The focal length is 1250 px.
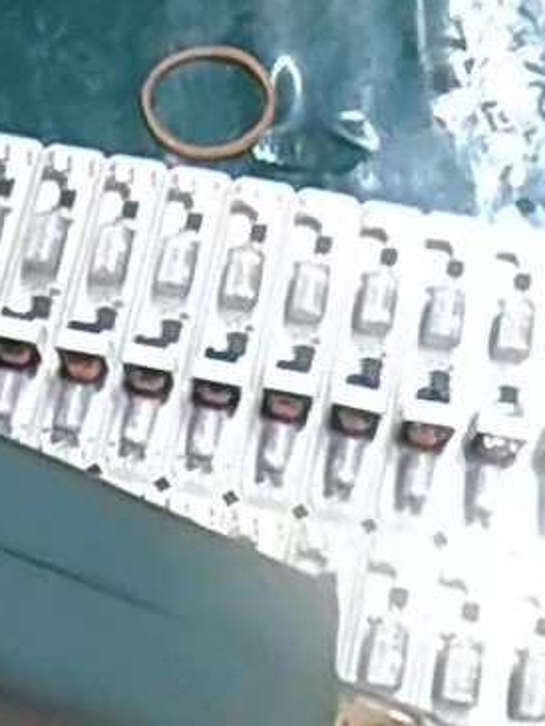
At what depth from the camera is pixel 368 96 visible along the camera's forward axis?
0.301 m

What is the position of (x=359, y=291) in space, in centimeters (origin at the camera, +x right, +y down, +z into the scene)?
(1.9, -1.6, 27.8)

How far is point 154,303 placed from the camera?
281 mm

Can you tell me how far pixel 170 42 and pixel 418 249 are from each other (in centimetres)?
8.0

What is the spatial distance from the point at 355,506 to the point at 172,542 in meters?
0.132

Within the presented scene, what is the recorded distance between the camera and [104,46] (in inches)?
11.99

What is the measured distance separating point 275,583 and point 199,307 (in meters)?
0.139

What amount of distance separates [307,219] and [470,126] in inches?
1.78

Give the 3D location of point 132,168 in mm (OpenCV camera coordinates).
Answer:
(-33, -45, 290)

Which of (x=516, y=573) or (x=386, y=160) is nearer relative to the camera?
(x=516, y=573)

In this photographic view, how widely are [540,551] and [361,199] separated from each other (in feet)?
0.292

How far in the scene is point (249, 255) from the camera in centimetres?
27.9

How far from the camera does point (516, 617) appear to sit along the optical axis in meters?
0.256

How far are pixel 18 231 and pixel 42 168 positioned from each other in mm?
18

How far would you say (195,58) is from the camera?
0.303 m

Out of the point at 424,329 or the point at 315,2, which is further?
the point at 315,2

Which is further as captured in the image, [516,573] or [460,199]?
[460,199]

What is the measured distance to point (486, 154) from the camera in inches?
11.50

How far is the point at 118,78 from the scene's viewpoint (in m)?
0.301

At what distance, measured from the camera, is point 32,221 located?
0.926ft

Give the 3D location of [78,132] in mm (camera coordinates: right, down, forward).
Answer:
(-46, -55, 296)
